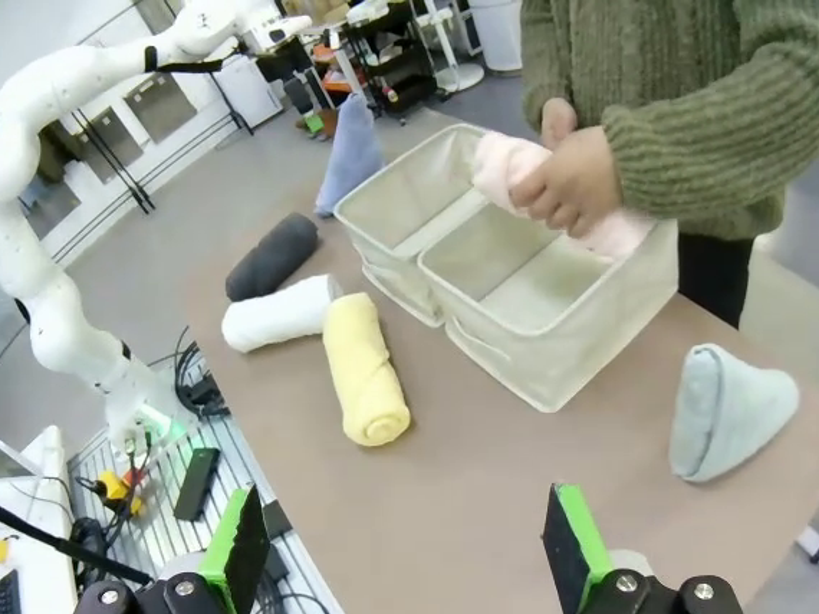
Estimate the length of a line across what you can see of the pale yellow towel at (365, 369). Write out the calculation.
Real size ≈ 7.6 cm
Edge pixels: (333, 380), (388, 362)
Size in pixels = √((388 - 333)² + (380 - 362)²) = 58 px
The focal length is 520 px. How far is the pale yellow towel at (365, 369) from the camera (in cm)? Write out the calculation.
Distance = focal length × real size / size in pixels = 520 × 7.6 / 58 = 68.1 cm
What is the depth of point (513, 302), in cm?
73.4
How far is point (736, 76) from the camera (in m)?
0.37
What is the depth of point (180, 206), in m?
3.50
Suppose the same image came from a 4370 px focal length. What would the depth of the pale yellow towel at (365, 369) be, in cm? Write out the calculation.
Distance = focal length × real size / size in pixels = 4370 × 7.6 / 58 = 572.6 cm
